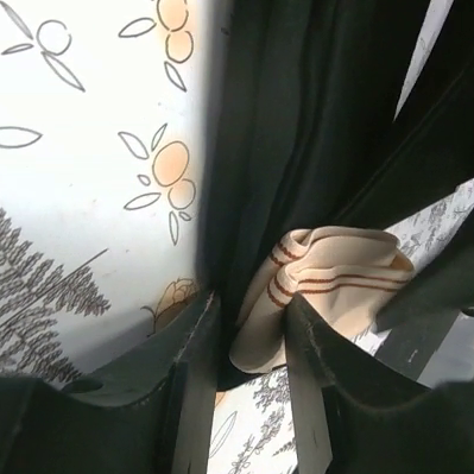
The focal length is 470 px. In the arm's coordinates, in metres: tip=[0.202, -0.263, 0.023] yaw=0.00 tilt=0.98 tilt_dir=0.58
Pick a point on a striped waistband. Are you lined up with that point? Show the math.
Striped waistband: at (329, 267)
Where the gripper would land if it went straight down: (250, 300)
Gap right in the image ~ 0.027 m
Gap up in the image ~ 0.005 m
Image right, in the arm's axes = (cos(yaw), sin(yaw)) = (cos(0.00), sin(0.00)) = (1.000, 0.000)
Image up, in the arm's axes = (-sin(yaw), cos(yaw)) = (0.000, 1.000)
Move = gap right * image right + gap up * image up = 0.027 * (1.000, 0.000) + 0.005 * (0.000, 1.000) = (0.027, 0.005) m
Target = tip + move = (0.202, -0.263) + (0.027, 0.005) = (0.229, -0.258) m
Distance to move = sqrt(0.027**2 + 0.005**2) = 0.027 m
Lined up (within 0.02 m)? 0.027 >= 0.02, so no
